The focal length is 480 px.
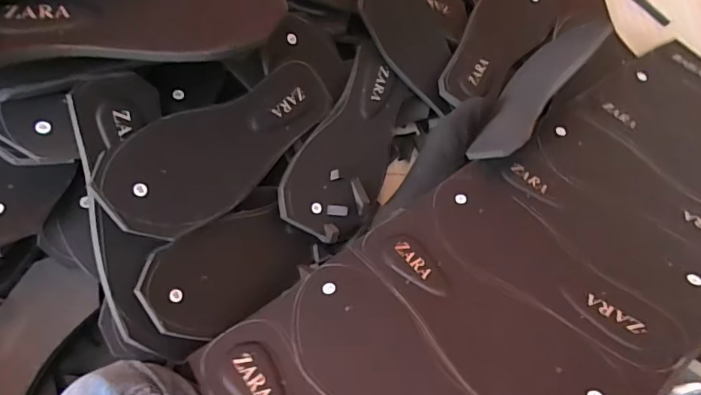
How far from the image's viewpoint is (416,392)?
0.358 metres

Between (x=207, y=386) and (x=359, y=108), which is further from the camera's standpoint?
(x=359, y=108)

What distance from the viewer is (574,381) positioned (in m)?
0.357

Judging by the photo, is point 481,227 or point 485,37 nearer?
point 481,227

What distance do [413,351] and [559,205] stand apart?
0.744ft

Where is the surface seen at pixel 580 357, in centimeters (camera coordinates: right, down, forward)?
(17.6, 12.3, 37.0)

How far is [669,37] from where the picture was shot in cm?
70.9

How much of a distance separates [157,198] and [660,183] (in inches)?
20.16

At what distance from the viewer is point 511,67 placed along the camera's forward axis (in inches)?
25.29

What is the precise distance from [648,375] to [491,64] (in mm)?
415

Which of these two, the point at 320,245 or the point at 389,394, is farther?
the point at 320,245

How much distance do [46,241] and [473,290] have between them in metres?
0.391

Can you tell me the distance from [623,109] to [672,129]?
0.058 metres

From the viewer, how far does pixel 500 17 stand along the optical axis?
0.663 m

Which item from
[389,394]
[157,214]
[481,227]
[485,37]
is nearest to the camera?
[389,394]

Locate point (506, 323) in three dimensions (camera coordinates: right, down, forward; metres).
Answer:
(0.131, 0.105, 0.403)

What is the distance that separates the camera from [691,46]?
28.03 inches

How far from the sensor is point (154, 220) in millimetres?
416

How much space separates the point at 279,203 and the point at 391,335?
184mm

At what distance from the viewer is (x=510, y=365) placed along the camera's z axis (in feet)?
1.234

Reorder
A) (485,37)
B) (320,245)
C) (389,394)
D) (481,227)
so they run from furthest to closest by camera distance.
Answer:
(485,37) → (320,245) → (481,227) → (389,394)

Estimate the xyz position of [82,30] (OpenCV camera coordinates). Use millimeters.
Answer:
(-219, -136, 395)

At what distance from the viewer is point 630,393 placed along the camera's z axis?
343mm
